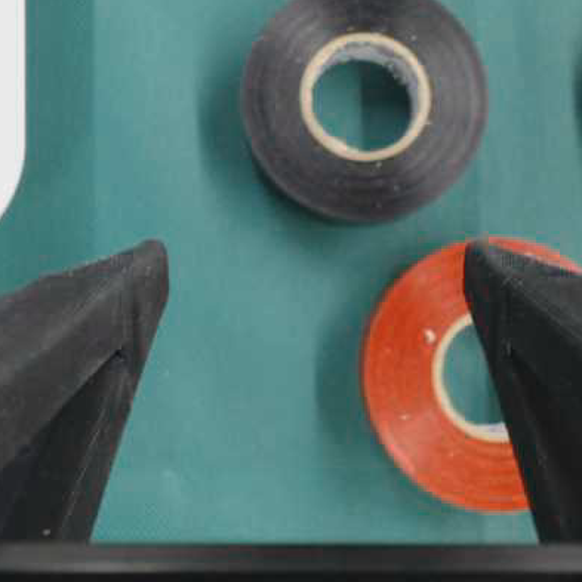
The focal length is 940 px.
Operator: Edge to edge, how wide is the black tape at column 350, row 190 (centimeters)?
Robot: 6.8 centimetres
